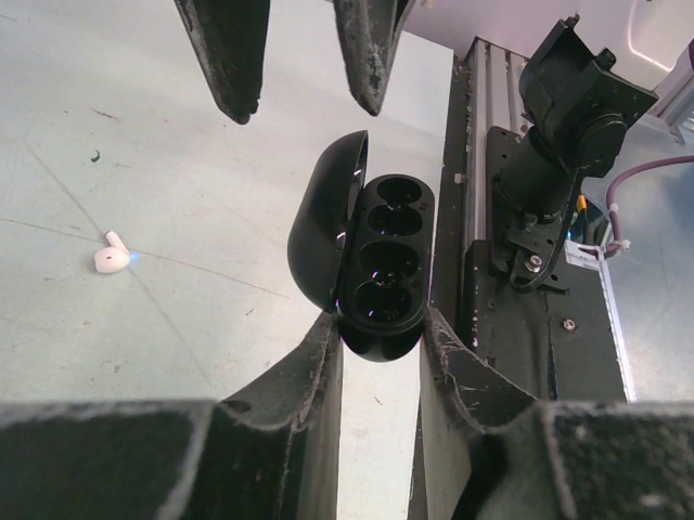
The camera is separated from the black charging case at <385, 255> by 131mm.
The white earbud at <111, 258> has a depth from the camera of 286mm.
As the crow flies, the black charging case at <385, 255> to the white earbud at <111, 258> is 214mm.
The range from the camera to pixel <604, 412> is 34mm.
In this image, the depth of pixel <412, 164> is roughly 424mm.
